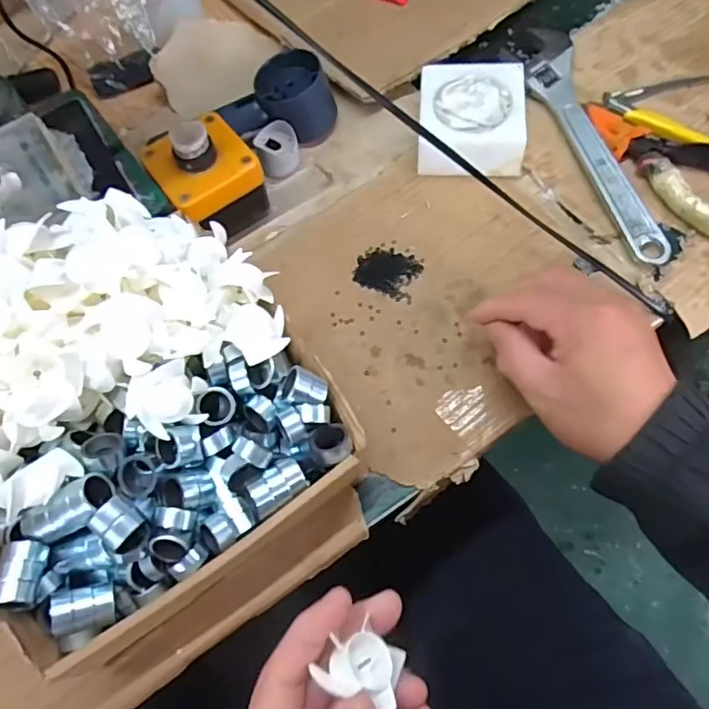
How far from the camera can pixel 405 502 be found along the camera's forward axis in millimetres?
383

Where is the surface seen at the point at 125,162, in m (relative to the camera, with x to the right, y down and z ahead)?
(-0.163, -0.137, 0.413)

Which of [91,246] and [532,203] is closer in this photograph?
[91,246]

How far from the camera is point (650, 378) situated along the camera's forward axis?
319mm

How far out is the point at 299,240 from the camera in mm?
456

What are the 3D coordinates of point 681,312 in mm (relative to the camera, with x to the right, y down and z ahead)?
(237, -31, 420)

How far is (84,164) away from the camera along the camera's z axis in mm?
408

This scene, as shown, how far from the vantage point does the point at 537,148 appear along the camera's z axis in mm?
476

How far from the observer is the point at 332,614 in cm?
26.8

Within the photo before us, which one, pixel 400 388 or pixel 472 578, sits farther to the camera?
pixel 472 578

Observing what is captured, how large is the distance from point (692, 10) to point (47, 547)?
66.6cm

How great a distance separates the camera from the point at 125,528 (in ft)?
0.976

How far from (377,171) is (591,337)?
0.239 m

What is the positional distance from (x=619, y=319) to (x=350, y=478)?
191 mm

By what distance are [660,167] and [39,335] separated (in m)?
0.446

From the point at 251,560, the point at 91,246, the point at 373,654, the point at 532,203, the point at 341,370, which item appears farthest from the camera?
the point at 532,203

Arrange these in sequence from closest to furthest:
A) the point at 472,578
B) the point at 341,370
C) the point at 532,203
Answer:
the point at 341,370, the point at 532,203, the point at 472,578

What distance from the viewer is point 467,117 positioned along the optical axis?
1.477 ft

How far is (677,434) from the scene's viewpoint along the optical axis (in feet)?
1.010

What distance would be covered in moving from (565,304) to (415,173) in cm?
20.0

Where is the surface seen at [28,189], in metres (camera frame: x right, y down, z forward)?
(-0.219, -0.110, 0.388)

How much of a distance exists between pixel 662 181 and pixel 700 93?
111mm

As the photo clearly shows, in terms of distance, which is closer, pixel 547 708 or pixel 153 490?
pixel 153 490
